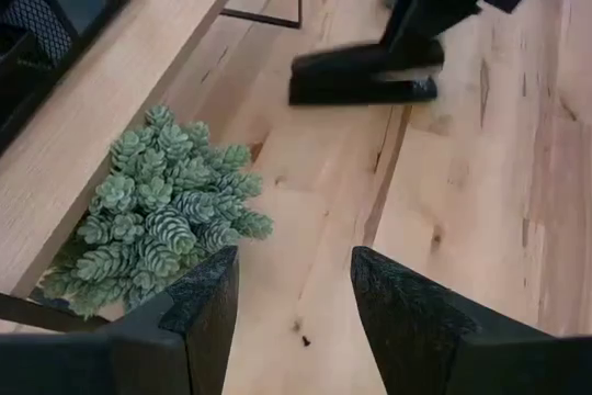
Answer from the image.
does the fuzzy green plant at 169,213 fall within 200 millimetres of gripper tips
yes
